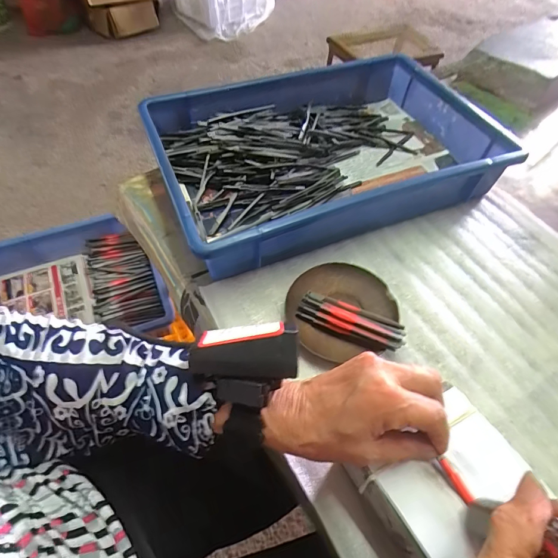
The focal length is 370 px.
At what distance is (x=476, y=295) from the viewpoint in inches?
16.34

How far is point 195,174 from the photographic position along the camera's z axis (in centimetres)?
50.3

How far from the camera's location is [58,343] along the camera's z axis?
10.13 inches

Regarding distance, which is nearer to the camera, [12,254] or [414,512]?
[414,512]

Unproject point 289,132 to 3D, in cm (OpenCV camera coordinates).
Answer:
(1.5, -20.9, 52.8)

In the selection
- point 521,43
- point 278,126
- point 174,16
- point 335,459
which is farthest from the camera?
point 174,16

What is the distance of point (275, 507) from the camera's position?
39.7 centimetres

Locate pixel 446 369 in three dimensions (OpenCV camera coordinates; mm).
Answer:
(165, 90, 365)

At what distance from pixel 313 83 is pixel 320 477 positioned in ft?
1.680

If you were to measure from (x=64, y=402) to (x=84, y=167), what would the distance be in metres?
1.417

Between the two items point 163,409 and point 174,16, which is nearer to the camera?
point 163,409

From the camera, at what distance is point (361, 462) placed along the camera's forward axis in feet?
0.783

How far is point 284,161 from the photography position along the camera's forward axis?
19.68 inches

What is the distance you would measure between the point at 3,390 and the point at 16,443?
0.053 m

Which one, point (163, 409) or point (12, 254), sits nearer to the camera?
point (163, 409)

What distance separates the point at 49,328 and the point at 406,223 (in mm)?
404

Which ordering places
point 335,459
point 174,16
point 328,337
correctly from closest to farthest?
point 335,459, point 328,337, point 174,16

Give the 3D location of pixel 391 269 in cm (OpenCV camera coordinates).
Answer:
(13.2, -1.2, 43.4)

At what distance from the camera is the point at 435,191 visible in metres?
0.439

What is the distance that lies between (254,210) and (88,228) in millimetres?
445

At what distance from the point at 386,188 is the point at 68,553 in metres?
0.401

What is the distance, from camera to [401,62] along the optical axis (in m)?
0.609

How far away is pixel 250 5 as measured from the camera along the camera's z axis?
2091mm
